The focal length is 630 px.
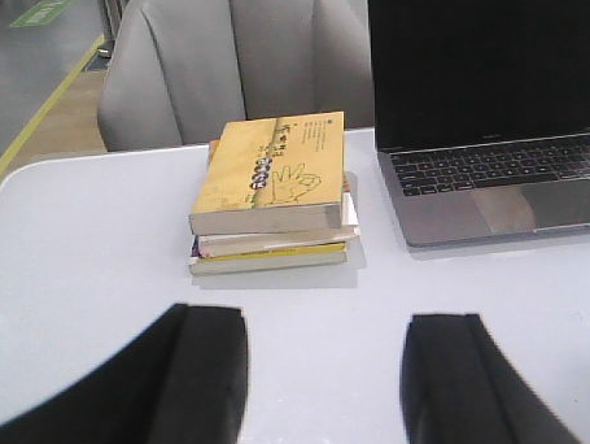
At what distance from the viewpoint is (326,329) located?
21.44 inches

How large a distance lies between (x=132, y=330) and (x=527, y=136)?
0.52 metres

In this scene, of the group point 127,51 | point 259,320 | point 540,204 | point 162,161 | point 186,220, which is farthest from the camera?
point 127,51

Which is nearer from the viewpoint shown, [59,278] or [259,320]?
[259,320]

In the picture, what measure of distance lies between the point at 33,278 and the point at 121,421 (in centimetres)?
62.1

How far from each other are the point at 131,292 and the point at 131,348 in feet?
1.76

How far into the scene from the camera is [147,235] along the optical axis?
0.70m

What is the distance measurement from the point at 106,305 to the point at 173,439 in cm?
54.7

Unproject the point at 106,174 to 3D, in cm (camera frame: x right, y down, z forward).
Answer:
(-23.9, -6.1, 82.7)

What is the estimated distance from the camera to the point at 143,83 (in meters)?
1.03

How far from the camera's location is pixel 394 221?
0.67 metres

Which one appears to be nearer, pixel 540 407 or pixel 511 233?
pixel 540 407

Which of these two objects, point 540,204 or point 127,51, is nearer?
point 540,204

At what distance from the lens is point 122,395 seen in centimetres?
8.5

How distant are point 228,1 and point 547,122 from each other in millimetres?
581

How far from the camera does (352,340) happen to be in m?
0.53

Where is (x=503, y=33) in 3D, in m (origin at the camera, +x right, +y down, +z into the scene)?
(0.247, -0.223, 0.737)

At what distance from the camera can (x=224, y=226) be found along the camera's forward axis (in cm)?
60.8

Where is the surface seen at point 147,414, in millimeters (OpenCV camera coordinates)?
(-19, 25, 85)

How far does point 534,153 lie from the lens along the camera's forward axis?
74.7 cm

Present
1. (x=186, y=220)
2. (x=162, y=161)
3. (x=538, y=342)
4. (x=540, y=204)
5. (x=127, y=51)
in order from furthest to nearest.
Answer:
(x=127, y=51)
(x=162, y=161)
(x=186, y=220)
(x=540, y=204)
(x=538, y=342)

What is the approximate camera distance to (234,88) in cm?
111.4

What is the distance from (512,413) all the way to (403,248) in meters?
0.55
